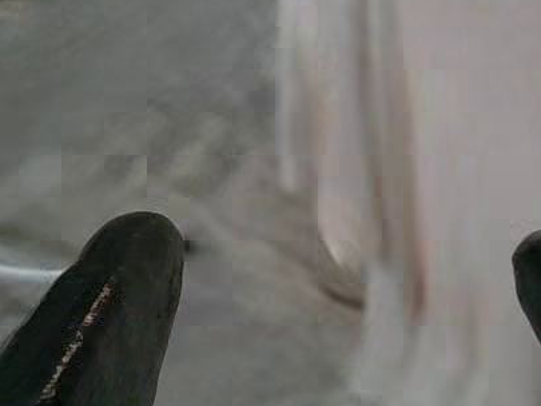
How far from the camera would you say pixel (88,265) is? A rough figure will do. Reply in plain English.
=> Roughly 0.08 m.
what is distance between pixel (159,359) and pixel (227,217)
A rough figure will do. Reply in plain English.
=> Somewhere around 0.88 m.
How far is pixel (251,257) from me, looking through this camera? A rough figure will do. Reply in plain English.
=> Somewhere near 0.92 m.
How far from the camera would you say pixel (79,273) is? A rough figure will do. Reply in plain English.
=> Close to 0.08 m.
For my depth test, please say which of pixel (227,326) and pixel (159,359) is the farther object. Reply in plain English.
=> That would be pixel (227,326).
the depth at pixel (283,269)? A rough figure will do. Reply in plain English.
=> 0.90 m from the camera.
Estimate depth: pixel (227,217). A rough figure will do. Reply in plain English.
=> It's 0.97 m away.
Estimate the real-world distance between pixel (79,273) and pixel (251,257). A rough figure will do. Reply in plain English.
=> Straight line: 0.84 m.
